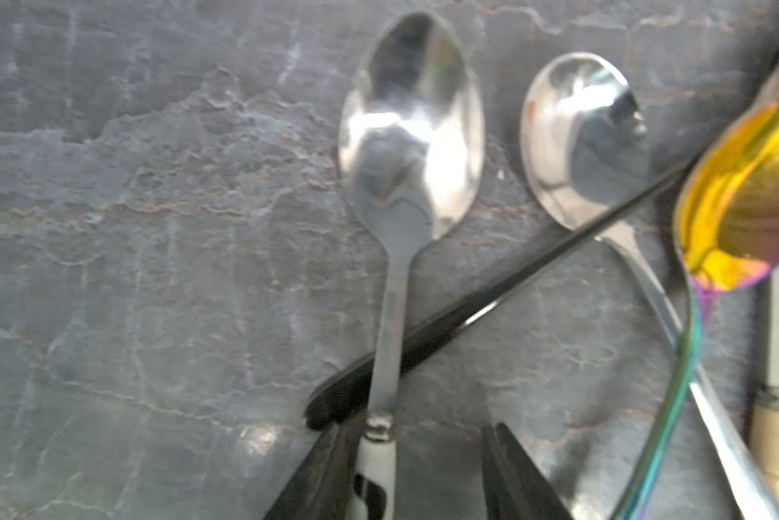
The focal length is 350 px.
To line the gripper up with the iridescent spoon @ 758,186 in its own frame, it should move 89 mm right and 60 mm up.
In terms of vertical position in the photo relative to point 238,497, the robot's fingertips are further up.
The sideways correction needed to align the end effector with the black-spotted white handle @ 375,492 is 10 mm left.
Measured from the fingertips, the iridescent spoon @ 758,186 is 110 mm away.
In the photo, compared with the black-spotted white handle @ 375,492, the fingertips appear higher.
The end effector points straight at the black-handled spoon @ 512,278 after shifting 28 mm right and 34 mm up.
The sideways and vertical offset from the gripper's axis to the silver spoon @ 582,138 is 46 mm right and 69 mm up.
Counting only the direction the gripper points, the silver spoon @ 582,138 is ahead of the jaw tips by 36 mm.
